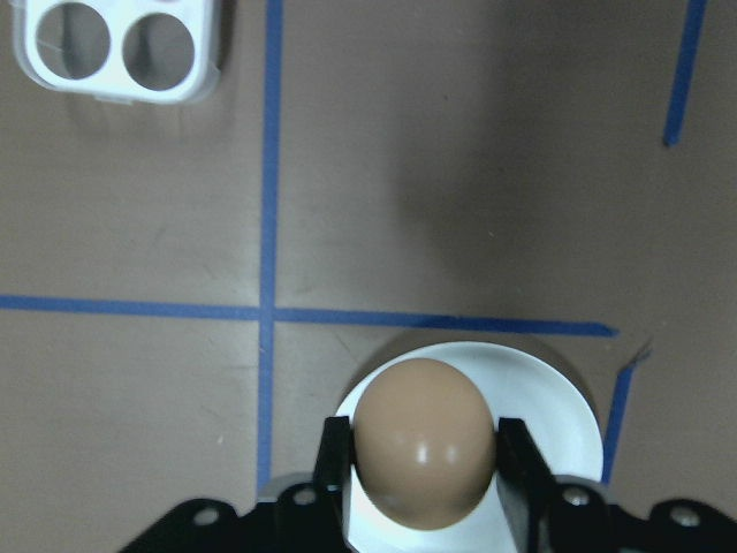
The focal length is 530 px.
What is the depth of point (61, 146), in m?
0.327
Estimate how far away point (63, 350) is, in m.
0.358
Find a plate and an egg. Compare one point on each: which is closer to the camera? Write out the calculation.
Plate: at (521, 386), depth ≈ 34.9 cm
Egg: at (423, 423), depth ≈ 13.7 cm
Compare the depths: 13.7 < 34.9
Answer: egg
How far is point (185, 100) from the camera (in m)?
0.319
